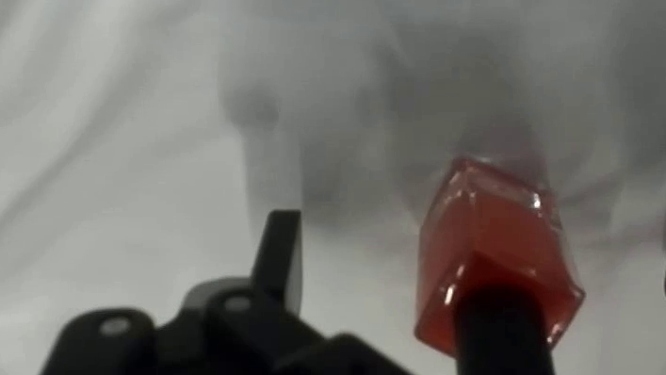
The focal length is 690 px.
Input: The spot at 495,269 or the spot at 343,99, which one's closer?
(a) the spot at 343,99
(b) the spot at 495,269
Output: b
Input: Measure how far the spot at 482,132 and the red nail polish bottle at pixel 495,238 are from each other.
(a) 0.050 meters
(b) 0.034 meters
Output: b
Input: what's the real distance the spot at 495,269 to the spot at 343,99
(a) 0.057 meters
(b) 0.095 meters
(c) 0.034 meters
(d) 0.020 meters
Output: a
Input: what is distance of the red nail polish bottle at pixel 495,238 to the camera
(a) 0.142 meters
(b) 0.289 meters
Output: a
Input: the camera and the spot at 482,132 less than 0.4 meters apart?
(a) No
(b) Yes
Output: b
Input: What's the distance from my viewpoint to the spot at 276,247?
(a) 0.223 meters
(b) 0.138 meters
Output: b
Input: The spot at 318,9 is how far from the spot at 242,334?
(a) 0.231 meters
(b) 0.137 meters
(c) 0.081 meters
Output: c
